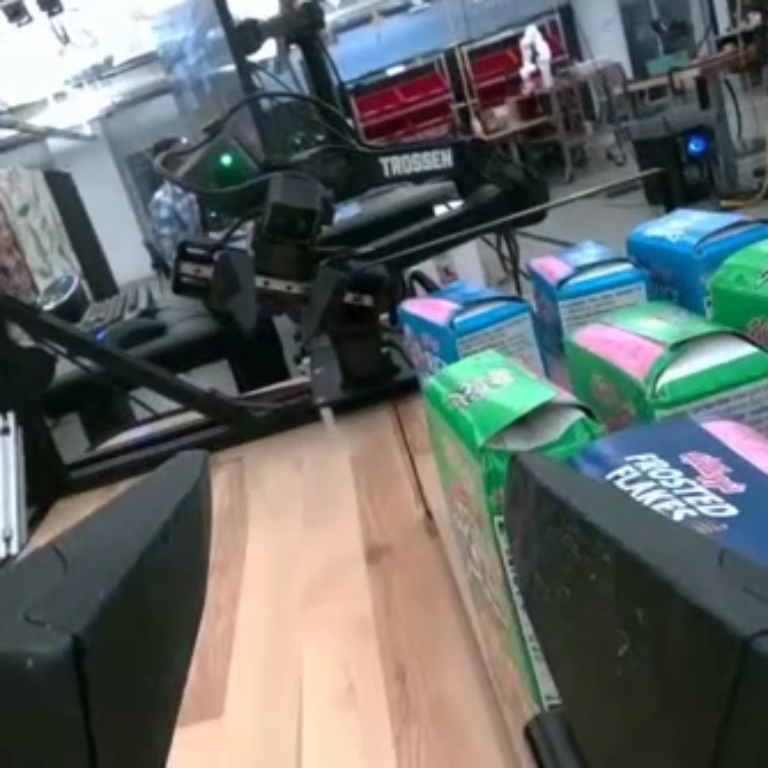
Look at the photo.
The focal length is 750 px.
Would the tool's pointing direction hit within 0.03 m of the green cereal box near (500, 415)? No.
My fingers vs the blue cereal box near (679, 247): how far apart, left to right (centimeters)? Right 16 cm.
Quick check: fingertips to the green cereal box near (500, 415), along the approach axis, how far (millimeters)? Approx. 90 mm.
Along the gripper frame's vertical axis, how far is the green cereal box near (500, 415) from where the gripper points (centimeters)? Down 3 cm.
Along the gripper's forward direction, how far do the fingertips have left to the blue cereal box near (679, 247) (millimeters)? Approx. 227 mm.
